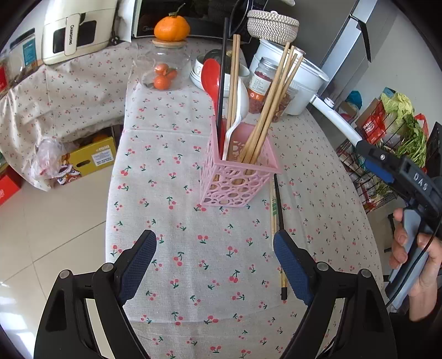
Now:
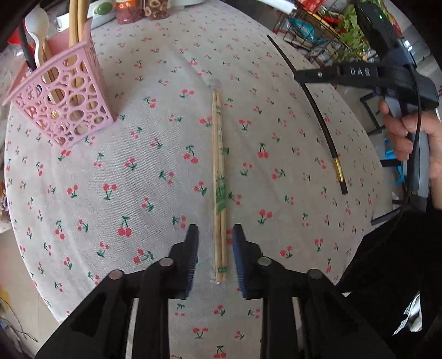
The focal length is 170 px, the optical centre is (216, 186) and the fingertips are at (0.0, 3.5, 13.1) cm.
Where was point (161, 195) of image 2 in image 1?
[261, 266]
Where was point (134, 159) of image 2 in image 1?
[251, 239]
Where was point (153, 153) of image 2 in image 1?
[262, 240]
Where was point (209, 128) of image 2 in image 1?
[293, 237]
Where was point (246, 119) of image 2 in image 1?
[311, 236]
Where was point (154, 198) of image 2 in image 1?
[256, 266]
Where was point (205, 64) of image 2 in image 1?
[298, 186]
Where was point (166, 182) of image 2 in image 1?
[265, 260]
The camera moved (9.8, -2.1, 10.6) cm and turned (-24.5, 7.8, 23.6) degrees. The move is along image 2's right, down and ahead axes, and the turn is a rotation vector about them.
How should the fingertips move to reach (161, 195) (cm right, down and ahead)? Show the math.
Same point in image 1: (261, 266)
Lens distortion: too large to triangulate
Depth by eye ≈ 13.8 cm
Right of the camera ≈ -4.6 cm
Down from the camera ≈ 0.8 cm
Offset = (right, down, depth) - fingertips = (-4.6, 0.8, 13.8) - (0.0, 3.5, 13.1) = (-4.6, -2.7, 0.7) cm
Between the fingers? no
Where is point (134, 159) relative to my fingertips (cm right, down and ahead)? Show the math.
Same point in image 1: (251, 239)
Lens distortion: too large to triangulate
Depth by eye ≈ 13.9 cm
Right of the camera ≈ -7.3 cm
Down from the camera ≈ -2.4 cm
Offset = (right, down, depth) - fingertips = (-7.3, -2.4, 13.9) - (0.0, 3.5, 13.1) = (-7.3, -5.9, 0.8) cm
Between the fingers? no
